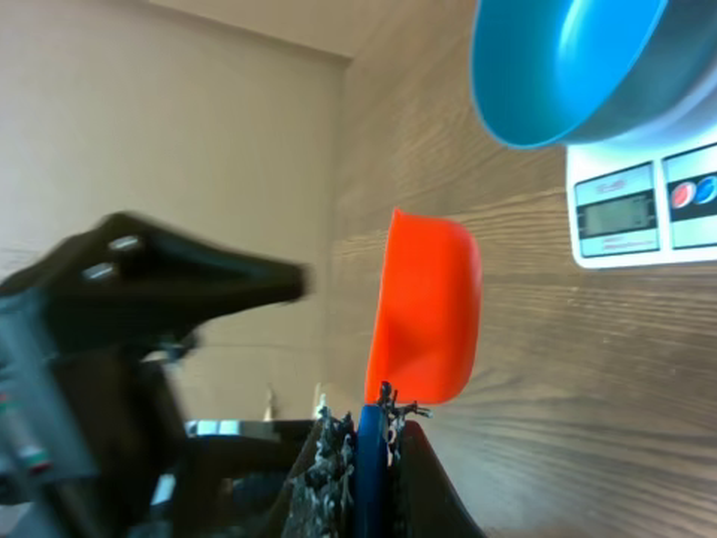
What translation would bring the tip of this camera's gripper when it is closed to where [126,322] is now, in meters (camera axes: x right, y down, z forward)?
(-0.072, -0.019, 0.049)

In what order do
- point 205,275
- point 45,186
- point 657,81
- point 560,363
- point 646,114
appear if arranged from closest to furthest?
point 205,275 → point 657,81 → point 646,114 → point 560,363 → point 45,186

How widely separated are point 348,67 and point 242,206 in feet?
1.173

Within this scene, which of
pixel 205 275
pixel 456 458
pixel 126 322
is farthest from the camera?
pixel 456 458

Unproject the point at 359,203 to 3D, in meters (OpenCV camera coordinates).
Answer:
(0.003, -0.116, 0.867)

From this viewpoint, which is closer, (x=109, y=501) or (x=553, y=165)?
(x=109, y=501)

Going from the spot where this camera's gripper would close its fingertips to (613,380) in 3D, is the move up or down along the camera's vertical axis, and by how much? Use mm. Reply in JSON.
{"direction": "down", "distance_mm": 43}

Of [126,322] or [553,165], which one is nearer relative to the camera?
[126,322]

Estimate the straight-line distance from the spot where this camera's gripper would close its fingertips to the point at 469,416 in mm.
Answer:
429

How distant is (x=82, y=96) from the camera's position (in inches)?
33.75

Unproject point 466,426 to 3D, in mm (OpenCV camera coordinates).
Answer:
(113, 163, 497)

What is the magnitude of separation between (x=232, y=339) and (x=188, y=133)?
1.311 feet

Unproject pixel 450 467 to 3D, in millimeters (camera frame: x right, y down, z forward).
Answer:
(100, 214, 521)

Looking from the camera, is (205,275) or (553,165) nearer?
(205,275)

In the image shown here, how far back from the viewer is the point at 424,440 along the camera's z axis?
0.080m

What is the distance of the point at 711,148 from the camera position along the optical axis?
0.252 meters

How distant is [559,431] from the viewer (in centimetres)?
37.3

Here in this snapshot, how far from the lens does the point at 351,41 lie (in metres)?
0.919

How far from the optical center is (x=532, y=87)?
33.6cm

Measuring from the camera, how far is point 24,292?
135 mm

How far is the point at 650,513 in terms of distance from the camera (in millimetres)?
295

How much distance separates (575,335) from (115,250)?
323 millimetres

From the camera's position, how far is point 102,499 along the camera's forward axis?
17.7 cm

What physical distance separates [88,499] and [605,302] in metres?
0.324

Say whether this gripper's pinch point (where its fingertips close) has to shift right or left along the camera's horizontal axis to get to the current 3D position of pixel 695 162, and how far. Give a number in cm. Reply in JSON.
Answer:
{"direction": "right", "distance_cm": 18.5}

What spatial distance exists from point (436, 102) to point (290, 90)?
0.474m

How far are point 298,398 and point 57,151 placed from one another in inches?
24.71
